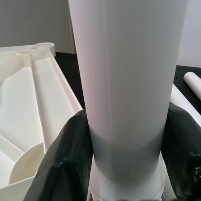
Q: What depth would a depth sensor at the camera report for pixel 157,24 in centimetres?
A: 4.9 centimeters
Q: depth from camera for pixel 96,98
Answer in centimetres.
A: 6.2 centimeters
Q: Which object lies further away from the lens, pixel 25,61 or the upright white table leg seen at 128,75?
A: Pixel 25,61
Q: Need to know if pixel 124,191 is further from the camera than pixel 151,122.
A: Yep
